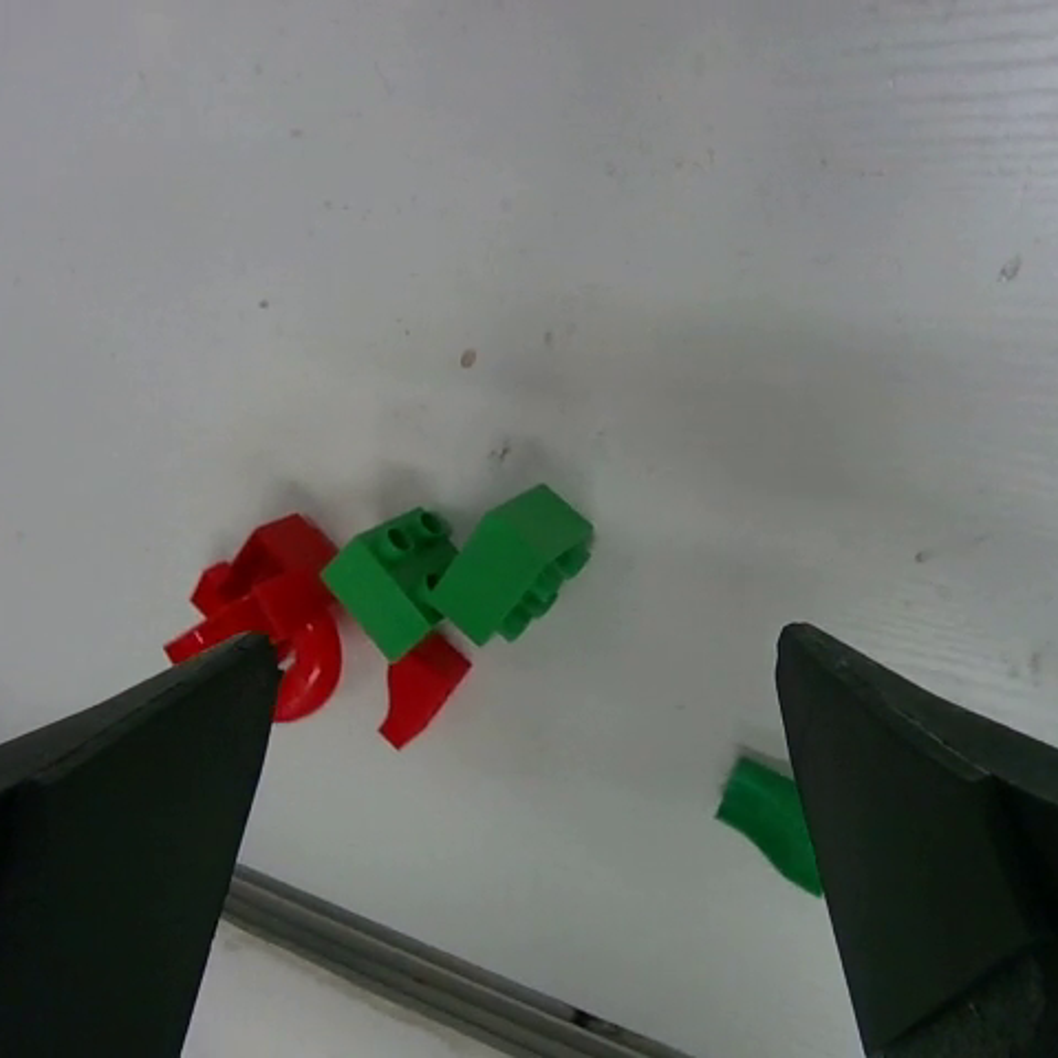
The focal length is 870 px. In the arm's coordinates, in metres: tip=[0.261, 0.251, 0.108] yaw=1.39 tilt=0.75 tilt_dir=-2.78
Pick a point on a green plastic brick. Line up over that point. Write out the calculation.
Green plastic brick: pixel (530, 545)
Spot straight below the gripper: (680, 535)
Offset right in the picture: about -0.029 m
Offset up in the picture: about 0.002 m
Picture right, in the arm's axes = (cos(yaw), sin(yaw)) = (cos(1.39), sin(1.39)) = (0.180, 0.984)
Picture up, in the arm's axes = (-sin(yaw), cos(yaw)) = (-0.984, 0.180)
Move = offset right * picture right + offset up * picture up = -0.029 * (0.180, 0.984) + 0.002 * (-0.984, 0.180) = (-0.007, -0.028) m
New position = tip + move = (0.261, 0.251) + (-0.007, -0.028) = (0.254, 0.223) m
Length of the move = sqrt((-0.007)^2 + (-0.028)^2) = 0.029 m
Lined up to begin with (within 0.02 m)? 0.029 >= 0.02, so no
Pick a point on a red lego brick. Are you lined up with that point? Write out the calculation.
Red lego brick: pixel (426, 677)
Spot straight below the gripper: (680, 535)
Offset right in the picture: about -0.072 m
Offset up in the picture: about -0.047 m
Picture right, in the arm's axes = (cos(yaw), sin(yaw)) = (cos(1.39), sin(1.39)) = (0.180, 0.984)
Picture up, in the arm's axes = (-sin(yaw), cos(yaw)) = (-0.984, 0.180)
Move = offset right * picture right + offset up * picture up = -0.072 * (0.180, 0.984) + (-0.047) * (-0.984, 0.180) = (0.033, -0.079) m
New position = tip + move = (0.261, 0.251) + (0.033, -0.079) = (0.294, 0.172) m
Length of the move = sqrt(0.033^2 + (-0.079)^2) = 0.086 m
Lined up (within 0.02 m)? 0.086 >= 0.02, so no
